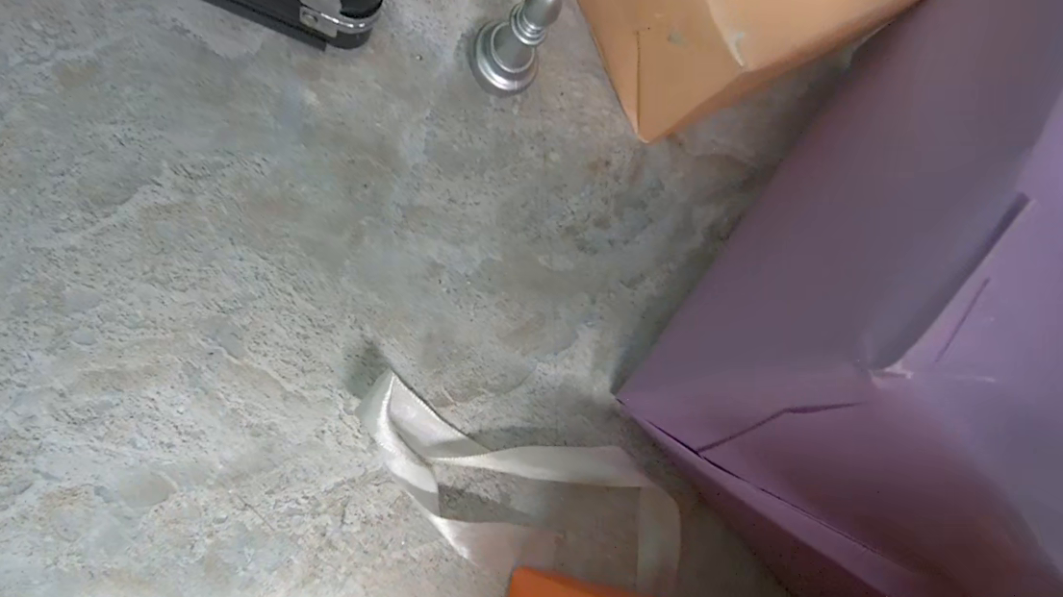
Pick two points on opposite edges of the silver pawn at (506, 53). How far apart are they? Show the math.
Actual size ≈ 4.2 cm
Edge pixels: (475, 77), (559, 14)
Size in pixels = sqrt((559 - 475)^2 + (77 - 14)^2) = 105 px
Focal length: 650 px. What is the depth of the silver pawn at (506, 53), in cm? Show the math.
Depth = focal length * actual size / size in pixels = 650 * 4.2 / 105 = 26.0 cm
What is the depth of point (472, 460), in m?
0.257
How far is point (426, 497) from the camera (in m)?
0.250
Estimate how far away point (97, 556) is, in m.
0.211
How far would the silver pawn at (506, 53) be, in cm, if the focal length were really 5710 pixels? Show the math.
Depth = focal length * actual size / size in pixels = 5710 * 4.2 / 105 = 228.4 cm
